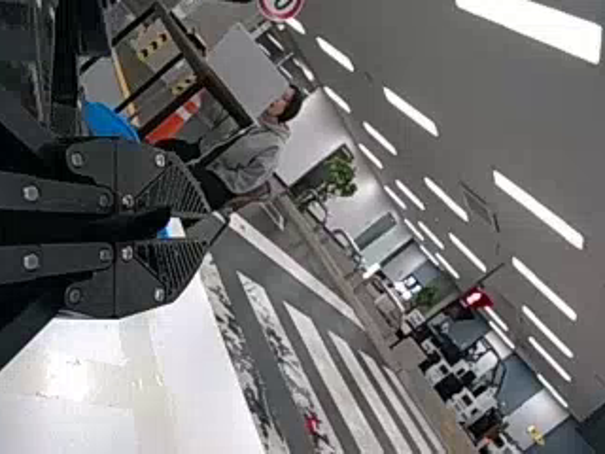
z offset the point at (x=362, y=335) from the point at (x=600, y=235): 2.7 metres.
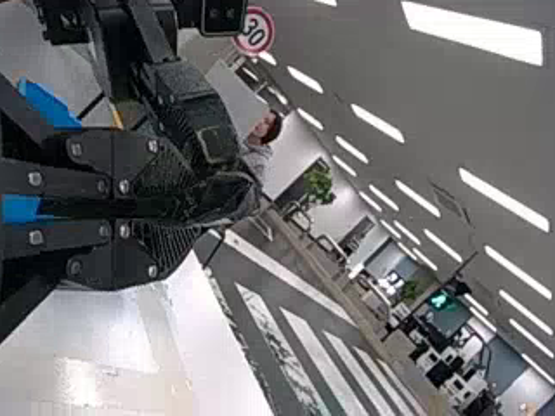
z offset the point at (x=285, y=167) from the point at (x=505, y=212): 3.6 metres.
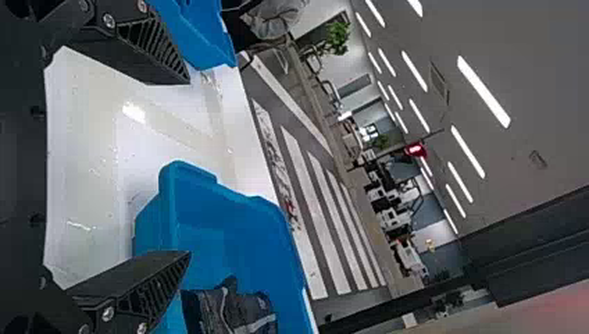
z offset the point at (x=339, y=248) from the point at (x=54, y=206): 3.8 metres.
